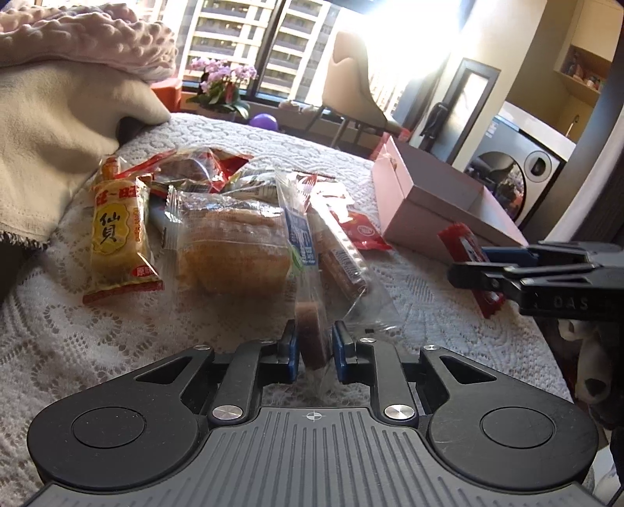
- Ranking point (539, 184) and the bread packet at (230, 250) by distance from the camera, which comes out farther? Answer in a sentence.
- Point (539, 184) is farther.
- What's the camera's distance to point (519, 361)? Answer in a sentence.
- Its depth is about 0.236 m.
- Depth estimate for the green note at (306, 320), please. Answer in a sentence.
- I can't find the green note in this picture.
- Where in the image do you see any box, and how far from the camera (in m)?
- (437, 203), 0.276 m
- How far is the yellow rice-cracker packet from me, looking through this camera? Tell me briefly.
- Somewhere near 0.154 m.
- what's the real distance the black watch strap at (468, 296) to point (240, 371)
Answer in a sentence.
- This photo doesn't show any black watch strap.
